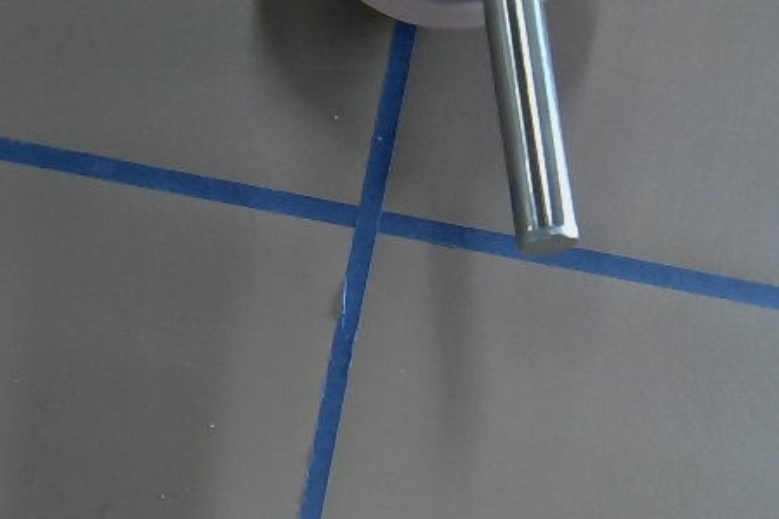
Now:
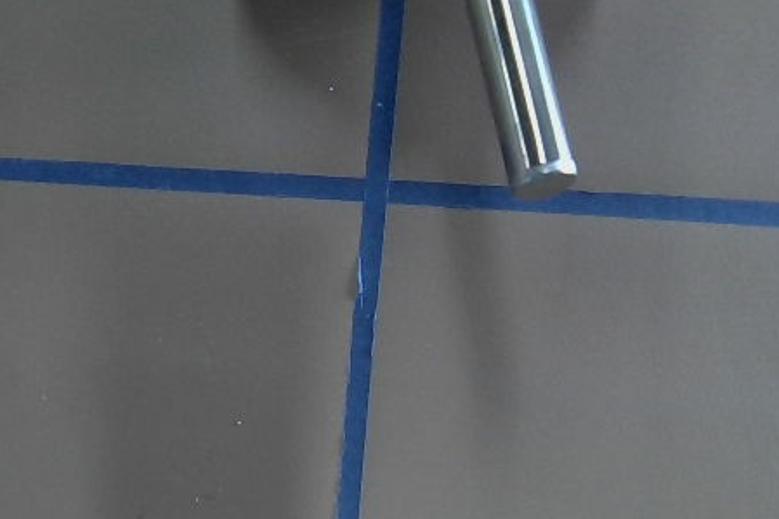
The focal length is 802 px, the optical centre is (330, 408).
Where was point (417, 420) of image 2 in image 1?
[384, 441]
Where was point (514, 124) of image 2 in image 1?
[526, 182]
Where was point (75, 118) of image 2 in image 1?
[79, 109]
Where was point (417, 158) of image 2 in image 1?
[409, 194]
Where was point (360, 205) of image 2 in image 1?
[351, 231]
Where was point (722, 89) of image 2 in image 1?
[689, 168]
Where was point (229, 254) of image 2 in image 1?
[220, 262]
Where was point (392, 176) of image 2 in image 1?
[385, 207]
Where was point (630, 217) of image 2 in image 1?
[597, 274]
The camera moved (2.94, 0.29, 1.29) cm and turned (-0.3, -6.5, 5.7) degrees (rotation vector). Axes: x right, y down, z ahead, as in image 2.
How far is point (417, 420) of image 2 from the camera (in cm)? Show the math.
In image 1: (384, 441)
Lens distortion: small
Corrected for the turn = (384, 441) rotated by (0.3, 6.5, -5.7) degrees = (479, 427)
Disparity in x = 479 − 417 = 62 px
Pixels from centre = 479 − 330 = 149 px
Depth = (focal length × move right − pixels from centre × move ahead) ÷ disparity = (802 × 2.94 − 149 × 1.29) ÷ 62 = (2357.88 − 192.21) ÷ 62 = 2165.67 ÷ 62 = 34.9 cm
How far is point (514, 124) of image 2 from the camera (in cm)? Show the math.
In image 1: (526, 182)
Lens distortion: small
Corrected for the turn = (526, 182) rotated by (0.3, 6.5, -5.7) degrees = (601, 146)
Disparity in x = 601 − 514 = 87 px
Pixels from centre = 601 − 330 = 271 px
Depth = (focal length × move right − pixels from centre × move ahead) ÷ disparity = (802 × 2.94 − 271 × 1.29) ÷ 87 = (2357.88 − 349.59) ÷ 87 = 2008.29 ÷ 87 = 23.1 cm
